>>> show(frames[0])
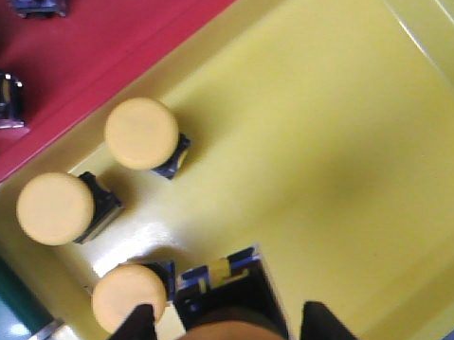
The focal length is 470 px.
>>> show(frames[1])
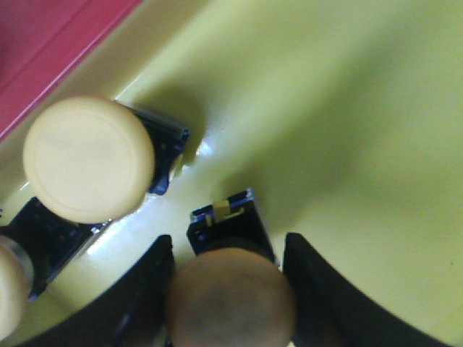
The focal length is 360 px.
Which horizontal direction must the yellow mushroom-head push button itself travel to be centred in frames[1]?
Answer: right
